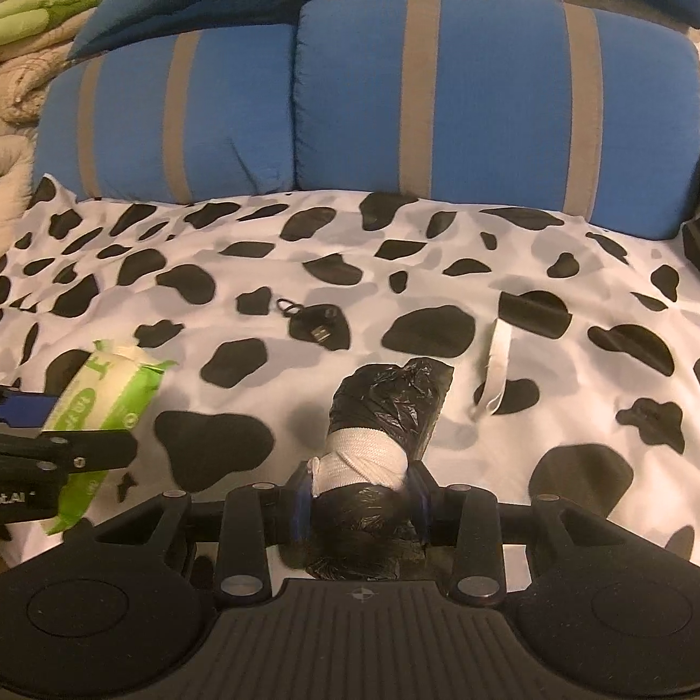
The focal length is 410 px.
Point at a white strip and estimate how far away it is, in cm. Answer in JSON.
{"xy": [359, 455], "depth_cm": 12.7}
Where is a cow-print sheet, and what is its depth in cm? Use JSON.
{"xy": [650, 404], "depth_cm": 25.8}
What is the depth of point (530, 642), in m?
0.043
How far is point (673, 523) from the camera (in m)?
0.191
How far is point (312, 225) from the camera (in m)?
0.485
